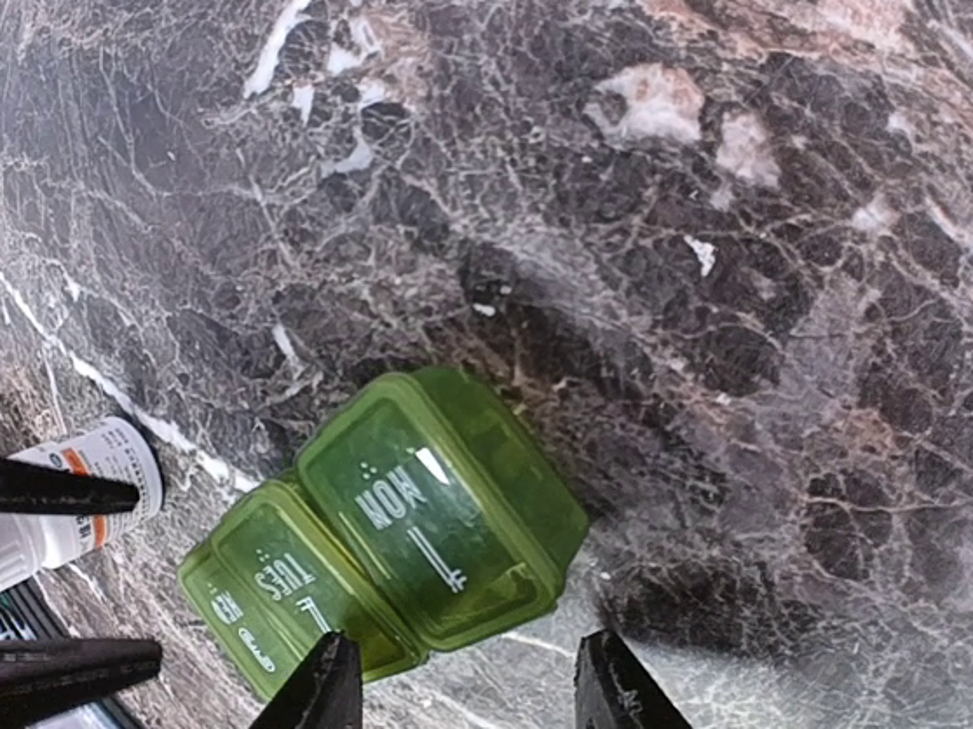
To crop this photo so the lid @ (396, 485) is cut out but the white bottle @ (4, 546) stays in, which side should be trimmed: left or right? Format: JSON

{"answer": "right"}

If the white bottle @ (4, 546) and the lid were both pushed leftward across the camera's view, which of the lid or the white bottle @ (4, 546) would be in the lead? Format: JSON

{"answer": "the white bottle"}

